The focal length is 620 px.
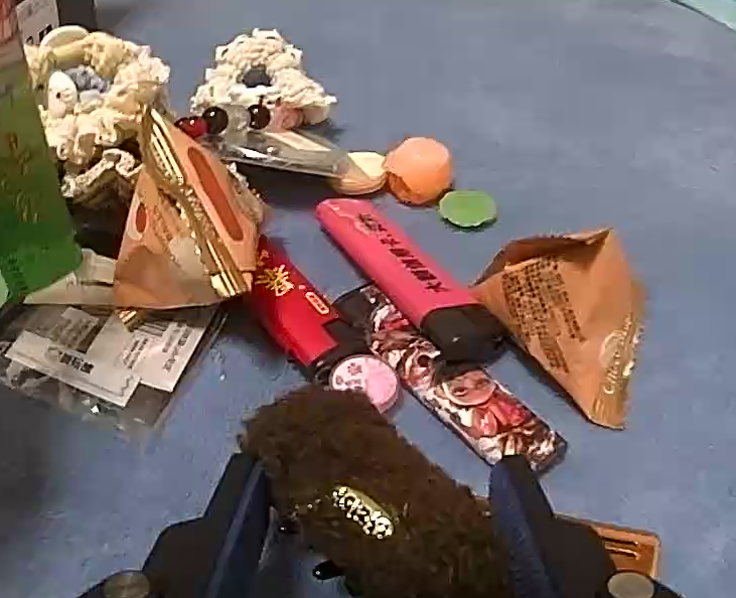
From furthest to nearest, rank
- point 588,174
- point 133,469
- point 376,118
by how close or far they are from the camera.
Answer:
point 376,118 → point 588,174 → point 133,469

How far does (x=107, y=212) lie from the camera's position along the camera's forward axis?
18.9 cm

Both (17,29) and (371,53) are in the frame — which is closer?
(17,29)

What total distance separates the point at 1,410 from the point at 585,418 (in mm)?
168

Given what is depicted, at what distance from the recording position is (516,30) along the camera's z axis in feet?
1.141

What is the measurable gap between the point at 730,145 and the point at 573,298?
19.3 cm

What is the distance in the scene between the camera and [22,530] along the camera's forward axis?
0.433 feet

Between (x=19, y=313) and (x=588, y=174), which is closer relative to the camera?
(x=19, y=313)

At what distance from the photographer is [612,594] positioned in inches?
2.80

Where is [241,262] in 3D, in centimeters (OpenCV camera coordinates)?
(-3.1, -0.9, 15.1)

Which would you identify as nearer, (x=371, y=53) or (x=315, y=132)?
(x=315, y=132)

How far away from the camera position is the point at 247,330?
7.07 inches

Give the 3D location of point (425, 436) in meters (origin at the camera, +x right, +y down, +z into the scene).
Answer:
(0.015, 0.036, 0.157)

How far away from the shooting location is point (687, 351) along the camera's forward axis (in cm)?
17.7

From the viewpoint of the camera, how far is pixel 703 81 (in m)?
0.321

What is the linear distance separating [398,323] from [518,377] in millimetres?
37

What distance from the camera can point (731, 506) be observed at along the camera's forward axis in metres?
0.140

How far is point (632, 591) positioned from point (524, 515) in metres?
0.024

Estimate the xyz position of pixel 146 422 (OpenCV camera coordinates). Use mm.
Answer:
(-59, 33, 156)

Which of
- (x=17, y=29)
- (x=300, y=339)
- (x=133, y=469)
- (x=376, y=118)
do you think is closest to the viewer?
(x=17, y=29)

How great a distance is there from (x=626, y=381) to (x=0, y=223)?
0.571 ft

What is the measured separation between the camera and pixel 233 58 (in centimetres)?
27.0

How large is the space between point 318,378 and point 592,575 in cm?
9.9
